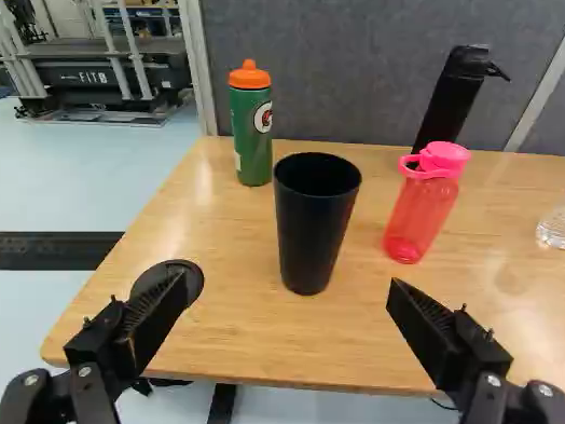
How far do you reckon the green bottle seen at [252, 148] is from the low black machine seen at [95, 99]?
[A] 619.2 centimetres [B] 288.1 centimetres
B
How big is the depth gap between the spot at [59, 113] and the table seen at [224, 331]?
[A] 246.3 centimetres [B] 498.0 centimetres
A
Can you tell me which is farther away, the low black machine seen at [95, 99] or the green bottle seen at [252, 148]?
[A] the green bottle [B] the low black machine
B
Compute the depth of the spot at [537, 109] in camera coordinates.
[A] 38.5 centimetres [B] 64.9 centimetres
B
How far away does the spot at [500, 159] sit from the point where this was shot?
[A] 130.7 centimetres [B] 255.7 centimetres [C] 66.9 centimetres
C
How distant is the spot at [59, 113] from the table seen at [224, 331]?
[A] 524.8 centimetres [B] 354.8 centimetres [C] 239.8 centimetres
B
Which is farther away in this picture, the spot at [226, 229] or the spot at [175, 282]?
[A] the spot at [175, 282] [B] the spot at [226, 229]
B
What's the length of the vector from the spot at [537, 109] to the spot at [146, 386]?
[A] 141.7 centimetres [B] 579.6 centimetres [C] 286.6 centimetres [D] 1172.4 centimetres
A
